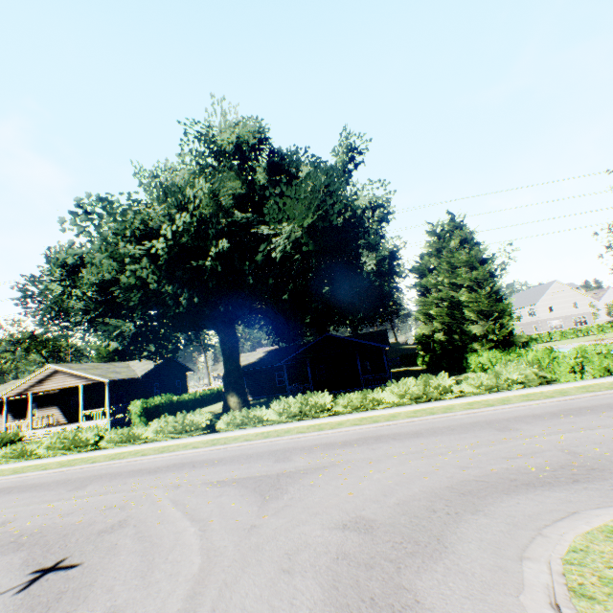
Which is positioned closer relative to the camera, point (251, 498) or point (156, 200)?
point (251, 498)

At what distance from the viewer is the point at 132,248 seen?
15.7 metres

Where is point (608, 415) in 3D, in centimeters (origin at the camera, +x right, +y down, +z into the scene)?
(1038, 373, 1052)

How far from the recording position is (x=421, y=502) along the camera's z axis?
6668 mm

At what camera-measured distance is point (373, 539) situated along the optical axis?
18.4ft

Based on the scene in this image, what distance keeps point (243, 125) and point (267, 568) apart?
959 inches

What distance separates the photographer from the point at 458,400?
16.4 m

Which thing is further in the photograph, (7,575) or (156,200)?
(156,200)

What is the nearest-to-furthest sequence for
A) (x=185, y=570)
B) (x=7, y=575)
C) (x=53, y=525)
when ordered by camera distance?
(x=185, y=570) → (x=7, y=575) → (x=53, y=525)

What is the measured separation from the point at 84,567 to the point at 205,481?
4241mm

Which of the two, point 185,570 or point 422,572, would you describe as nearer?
point 422,572

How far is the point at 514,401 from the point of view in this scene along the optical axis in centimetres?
1417

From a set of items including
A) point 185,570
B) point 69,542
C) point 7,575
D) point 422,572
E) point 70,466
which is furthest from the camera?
point 70,466

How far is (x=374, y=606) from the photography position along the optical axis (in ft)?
13.6

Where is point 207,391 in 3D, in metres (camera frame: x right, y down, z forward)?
(-12.58, 10.76, 38.91)

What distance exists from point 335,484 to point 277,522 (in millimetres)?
2121

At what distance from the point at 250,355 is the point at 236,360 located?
1808 centimetres

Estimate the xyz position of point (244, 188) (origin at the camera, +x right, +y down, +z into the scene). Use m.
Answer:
(-4.63, -8.86, 22.97)

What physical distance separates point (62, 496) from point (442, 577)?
12923mm

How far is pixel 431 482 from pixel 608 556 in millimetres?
3575

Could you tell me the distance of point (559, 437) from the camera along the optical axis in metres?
9.21

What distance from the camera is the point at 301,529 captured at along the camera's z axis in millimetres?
6359

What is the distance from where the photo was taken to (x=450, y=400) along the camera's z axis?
16.7 metres
